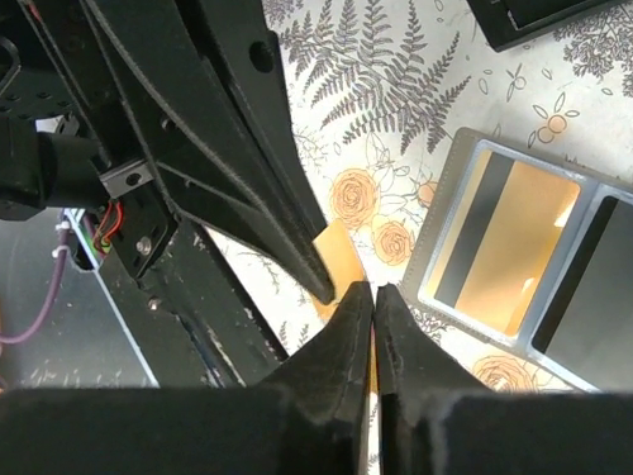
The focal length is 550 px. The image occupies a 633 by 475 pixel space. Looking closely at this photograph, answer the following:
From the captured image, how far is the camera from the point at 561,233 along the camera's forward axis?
259 mm

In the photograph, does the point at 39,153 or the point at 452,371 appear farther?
the point at 39,153

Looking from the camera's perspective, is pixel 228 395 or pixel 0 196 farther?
pixel 0 196

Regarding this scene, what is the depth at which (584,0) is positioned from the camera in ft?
0.765

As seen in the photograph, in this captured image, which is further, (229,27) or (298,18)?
(298,18)

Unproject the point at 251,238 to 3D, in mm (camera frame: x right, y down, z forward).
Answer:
(-23, 0, 203)

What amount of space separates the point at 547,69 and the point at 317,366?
0.250 m

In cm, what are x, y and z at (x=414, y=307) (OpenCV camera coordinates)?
(5.8, 4.1, 31.8)

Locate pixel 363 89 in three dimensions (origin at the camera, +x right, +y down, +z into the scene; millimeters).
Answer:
(31, -95, 349)

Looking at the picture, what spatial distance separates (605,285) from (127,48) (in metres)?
0.223

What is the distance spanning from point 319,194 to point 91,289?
28.1 cm

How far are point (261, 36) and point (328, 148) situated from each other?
7.81 inches

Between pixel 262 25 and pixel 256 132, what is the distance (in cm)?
3.3

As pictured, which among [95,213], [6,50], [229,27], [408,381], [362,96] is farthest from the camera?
[95,213]

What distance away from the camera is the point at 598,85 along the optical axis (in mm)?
259

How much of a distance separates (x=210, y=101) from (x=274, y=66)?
0.024 m

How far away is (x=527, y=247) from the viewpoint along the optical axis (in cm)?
26.9

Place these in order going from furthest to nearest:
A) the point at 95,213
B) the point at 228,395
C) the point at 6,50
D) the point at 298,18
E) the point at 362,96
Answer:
the point at 95,213, the point at 298,18, the point at 362,96, the point at 6,50, the point at 228,395

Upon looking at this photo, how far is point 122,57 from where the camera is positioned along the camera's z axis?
0.169 m

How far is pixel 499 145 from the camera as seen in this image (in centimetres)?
27.3

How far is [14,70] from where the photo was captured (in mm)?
258

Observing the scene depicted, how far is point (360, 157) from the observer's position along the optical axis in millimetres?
351

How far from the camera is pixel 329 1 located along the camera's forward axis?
0.367 metres
